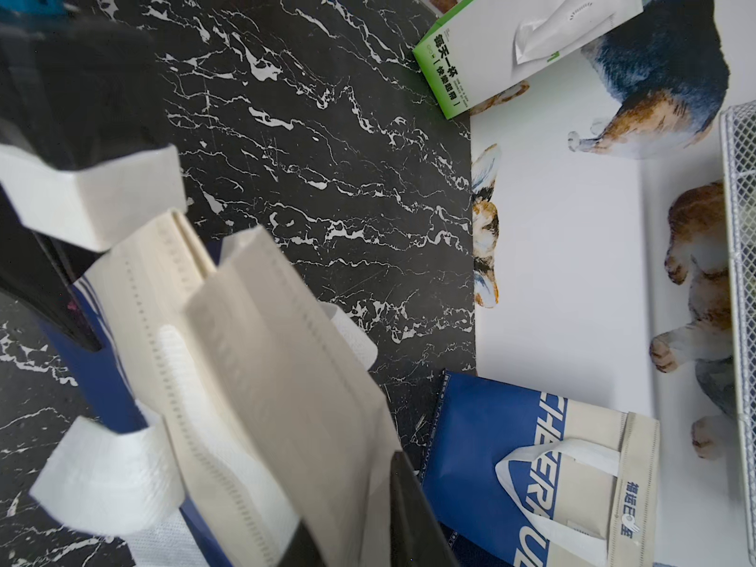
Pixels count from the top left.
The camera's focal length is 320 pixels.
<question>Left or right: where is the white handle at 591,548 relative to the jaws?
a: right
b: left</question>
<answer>a</answer>
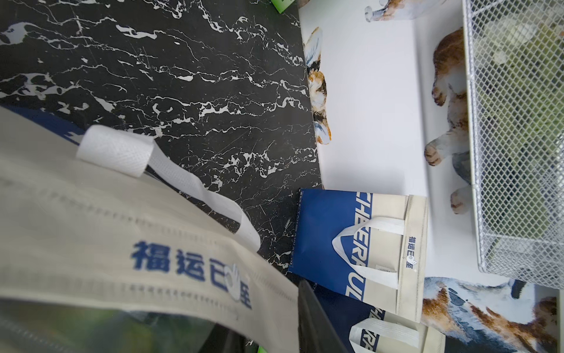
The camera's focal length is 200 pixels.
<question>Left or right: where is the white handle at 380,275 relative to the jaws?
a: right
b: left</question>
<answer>a</answer>
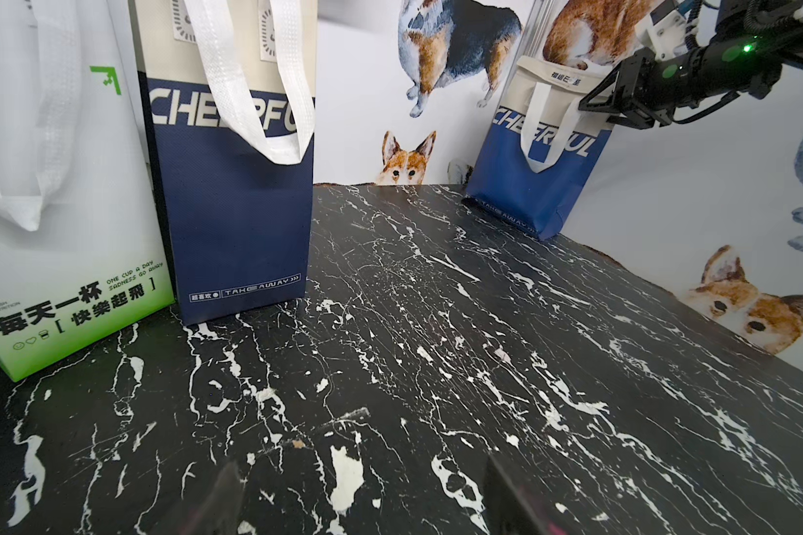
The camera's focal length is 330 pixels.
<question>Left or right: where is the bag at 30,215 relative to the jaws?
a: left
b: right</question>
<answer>a</answer>
